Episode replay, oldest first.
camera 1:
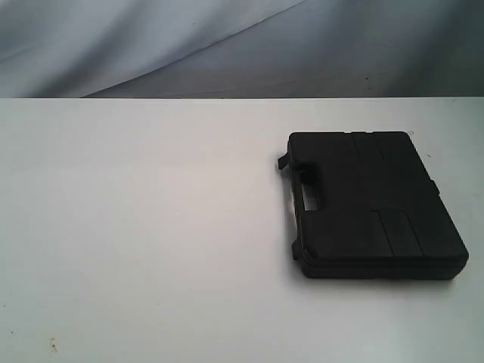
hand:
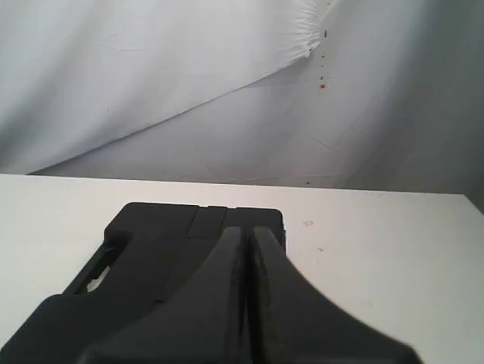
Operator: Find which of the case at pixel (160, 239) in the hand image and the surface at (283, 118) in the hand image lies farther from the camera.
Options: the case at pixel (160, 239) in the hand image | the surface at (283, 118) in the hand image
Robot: the surface at (283, 118) in the hand image
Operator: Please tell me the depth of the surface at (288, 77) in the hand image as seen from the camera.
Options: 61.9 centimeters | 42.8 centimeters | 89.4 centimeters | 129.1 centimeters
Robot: 89.4 centimeters
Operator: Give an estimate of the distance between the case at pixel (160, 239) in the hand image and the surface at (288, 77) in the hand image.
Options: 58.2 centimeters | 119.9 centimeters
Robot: 58.2 centimeters
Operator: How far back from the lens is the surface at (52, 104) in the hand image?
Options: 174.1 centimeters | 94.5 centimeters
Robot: 94.5 centimeters
